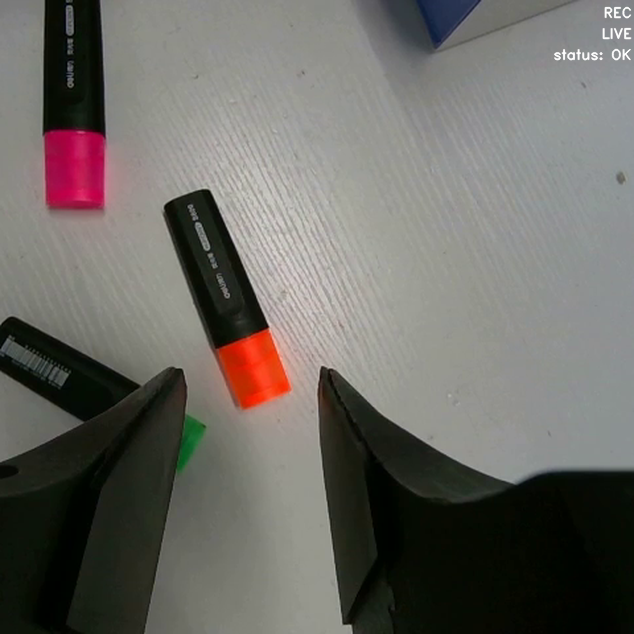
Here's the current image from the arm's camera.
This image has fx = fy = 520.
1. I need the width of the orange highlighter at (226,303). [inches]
About 1.1 in across.
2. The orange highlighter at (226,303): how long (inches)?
Estimated 4.1 in.
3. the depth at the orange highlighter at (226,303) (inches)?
About 9.5 in from the camera.
